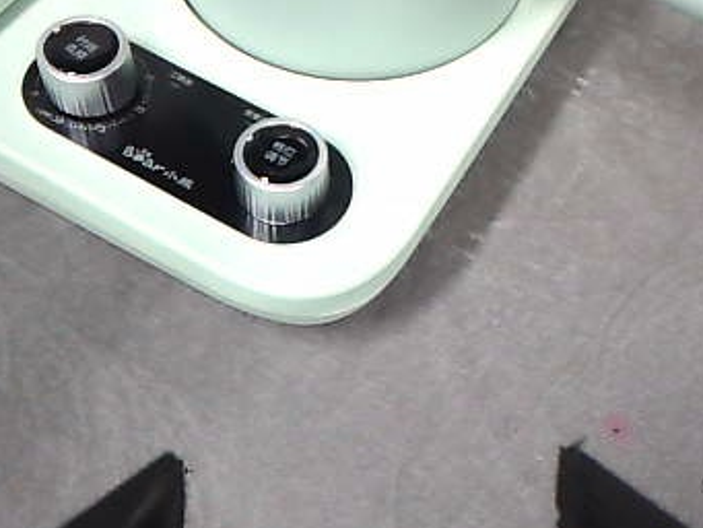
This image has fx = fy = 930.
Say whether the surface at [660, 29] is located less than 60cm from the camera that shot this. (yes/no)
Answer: yes
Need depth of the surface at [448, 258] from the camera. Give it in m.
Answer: 0.391m
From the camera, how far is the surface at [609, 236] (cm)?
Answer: 40.1cm
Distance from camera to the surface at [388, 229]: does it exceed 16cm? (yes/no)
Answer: yes
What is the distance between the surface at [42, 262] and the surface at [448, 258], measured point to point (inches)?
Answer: 6.5in
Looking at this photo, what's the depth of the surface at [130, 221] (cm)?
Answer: 32.9cm
